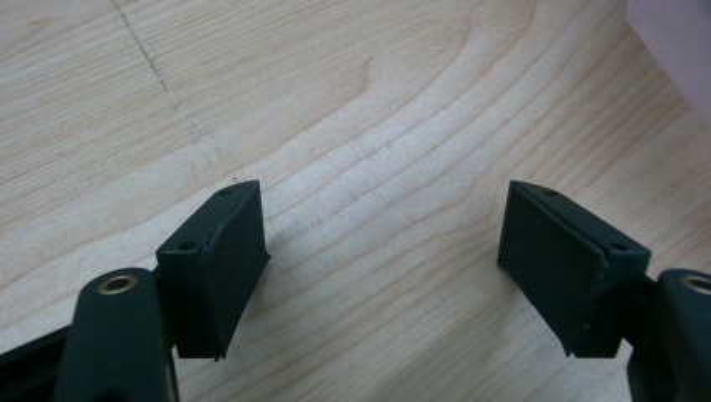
Which sits closer to the camera, the surface at [242, 151] or the surface at [235, 295], in this frame? the surface at [235, 295]
How far is the surface at [594, 133] from me, looking through this camera (centimeters)? No need to be exact. around 13 cm
Camera-to-surface at [36, 72] range (centimeters)? No need to be exact. around 14 cm
How far is the surface at [141, 49] from where the picture was taken (centimeters)? No need to be exact. around 15 cm
Along the viewing direction, how far away is the surface at [277, 235] (centimeters)? No need to be exact. around 11 cm
How much distance lies between the surface at [594, 133] and the surface at [36, 72], point to point (centimeters)? No need to be exact. around 21 cm
Q: distance between the surface at [455, 163] and the surface at [242, 151] (centimeters)? No need to be exact. around 7 cm
Where along the depth axis is the surface at [455, 163], counting from the camera (centimeters)? No need to be exact. around 12 cm
